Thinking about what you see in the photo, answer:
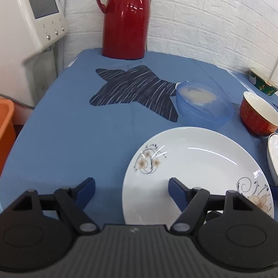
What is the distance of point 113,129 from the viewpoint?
0.727ft

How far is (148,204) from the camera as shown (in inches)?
5.45

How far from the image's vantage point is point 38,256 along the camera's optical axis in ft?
0.117

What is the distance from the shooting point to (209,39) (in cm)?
49.0

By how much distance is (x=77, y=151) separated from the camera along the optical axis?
188 mm

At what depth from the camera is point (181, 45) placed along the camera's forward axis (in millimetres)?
514

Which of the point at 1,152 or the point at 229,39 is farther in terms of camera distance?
the point at 229,39

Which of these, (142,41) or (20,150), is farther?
(142,41)

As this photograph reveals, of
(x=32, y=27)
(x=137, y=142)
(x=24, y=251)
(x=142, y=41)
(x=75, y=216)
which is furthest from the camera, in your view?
(x=142, y=41)

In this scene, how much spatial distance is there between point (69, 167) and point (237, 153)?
206 millimetres

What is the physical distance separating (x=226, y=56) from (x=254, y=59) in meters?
0.168

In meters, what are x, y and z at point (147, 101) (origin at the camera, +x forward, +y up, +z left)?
(0.282, 0.068, -0.016)

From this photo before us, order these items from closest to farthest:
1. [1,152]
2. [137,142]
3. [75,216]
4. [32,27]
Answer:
[75,216], [137,142], [32,27], [1,152]

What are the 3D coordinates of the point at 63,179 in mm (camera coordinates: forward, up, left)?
(159, -45, 83)

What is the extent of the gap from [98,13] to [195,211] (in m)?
0.592

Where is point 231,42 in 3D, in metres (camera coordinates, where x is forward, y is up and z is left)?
(0.486, 0.400, -0.382)

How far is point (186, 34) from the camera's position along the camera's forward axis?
0.479 m

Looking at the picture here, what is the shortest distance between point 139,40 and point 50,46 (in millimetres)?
264

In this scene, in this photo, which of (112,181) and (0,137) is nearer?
(112,181)

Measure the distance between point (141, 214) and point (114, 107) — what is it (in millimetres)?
178

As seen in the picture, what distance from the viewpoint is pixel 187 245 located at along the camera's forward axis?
0.156 feet

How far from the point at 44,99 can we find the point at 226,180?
0.318 meters

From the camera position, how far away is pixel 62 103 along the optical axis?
248 millimetres
